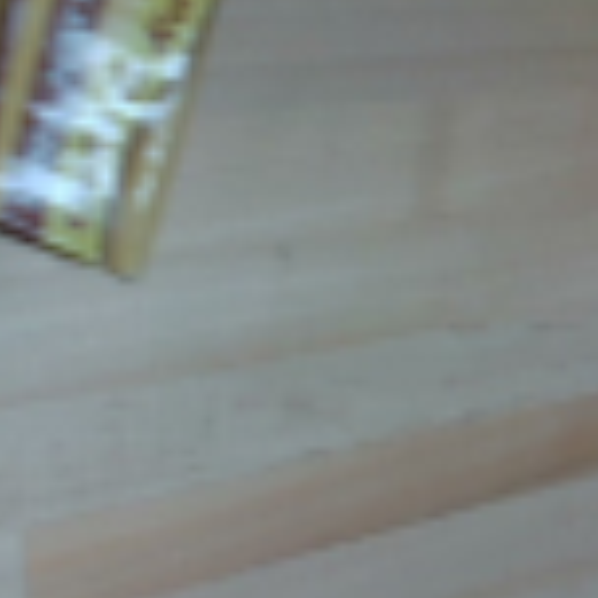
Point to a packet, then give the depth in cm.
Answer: <106, 74>, 23cm
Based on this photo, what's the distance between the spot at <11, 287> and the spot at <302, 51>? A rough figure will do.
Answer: approximately 13cm
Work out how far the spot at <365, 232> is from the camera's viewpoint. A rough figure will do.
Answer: approximately 42cm
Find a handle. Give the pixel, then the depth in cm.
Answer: I don't see a handle.
